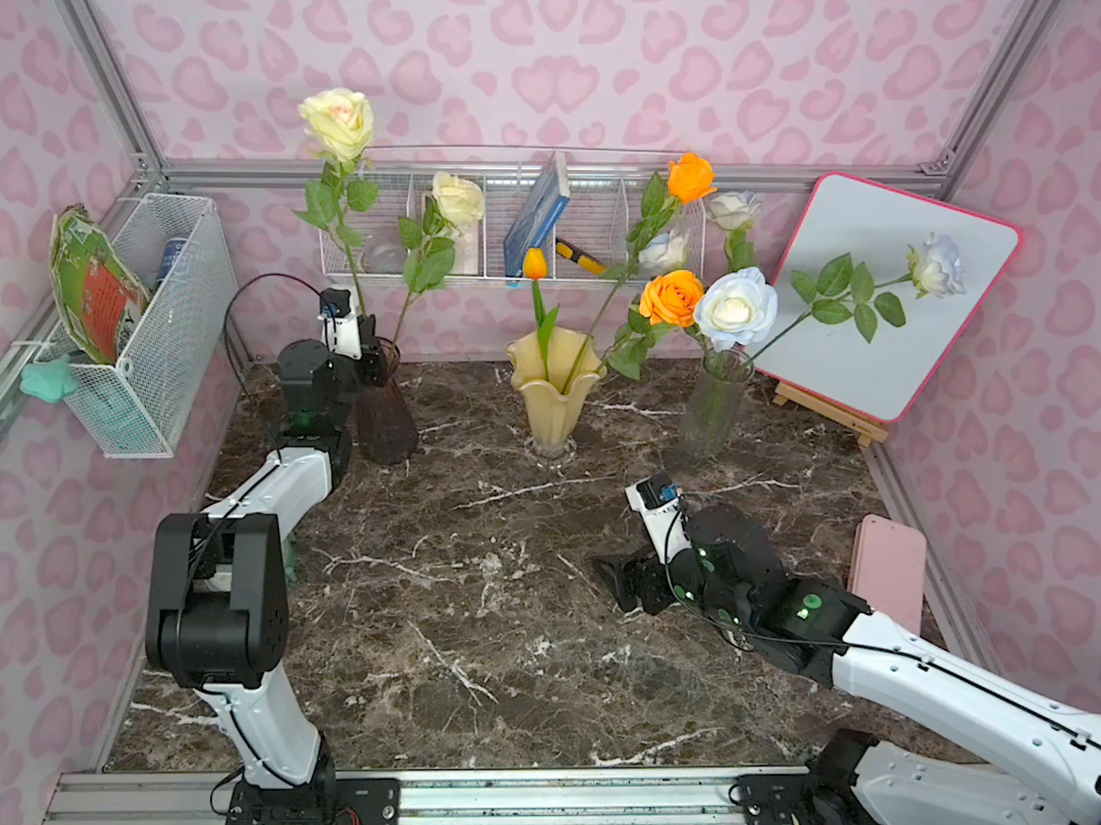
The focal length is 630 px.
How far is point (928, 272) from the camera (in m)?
0.754
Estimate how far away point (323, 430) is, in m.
0.753
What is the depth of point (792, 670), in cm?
56.2
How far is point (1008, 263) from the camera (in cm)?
88.4
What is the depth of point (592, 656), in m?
0.871
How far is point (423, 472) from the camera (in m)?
1.074
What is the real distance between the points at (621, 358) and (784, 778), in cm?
55.4
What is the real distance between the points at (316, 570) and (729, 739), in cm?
61.6
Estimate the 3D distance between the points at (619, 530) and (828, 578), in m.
0.312
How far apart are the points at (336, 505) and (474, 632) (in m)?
0.312
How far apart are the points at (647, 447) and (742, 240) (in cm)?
37.4
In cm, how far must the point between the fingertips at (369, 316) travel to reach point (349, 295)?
12.0
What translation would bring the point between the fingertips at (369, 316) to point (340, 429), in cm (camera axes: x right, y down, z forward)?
0.0, 15.7, -15.4
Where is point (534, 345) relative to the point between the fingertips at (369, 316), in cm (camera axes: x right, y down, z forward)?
23.6, 3.6, 5.3
